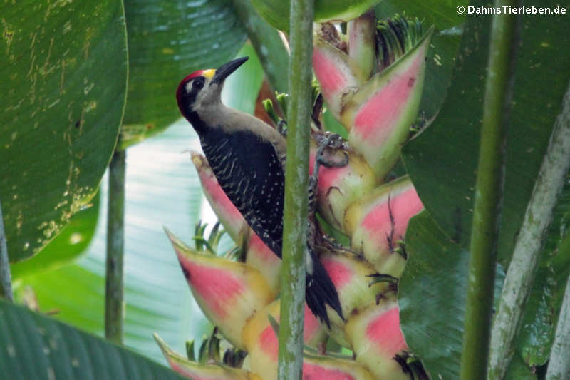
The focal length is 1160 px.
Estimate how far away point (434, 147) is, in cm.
46.5
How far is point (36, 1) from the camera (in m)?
0.518
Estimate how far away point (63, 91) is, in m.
0.540
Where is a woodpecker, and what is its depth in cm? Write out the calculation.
Position in the image: (251, 170)
Edge pixels: (195, 72), (330, 324)
Size in the image = sqrt((330 - 195)**2 + (324 - 72)**2) = 286 px
True size ~ 17.5 cm
Distance = focal length * true size / size in the image = 1160 * 17.5 / 286 = 71.0 cm
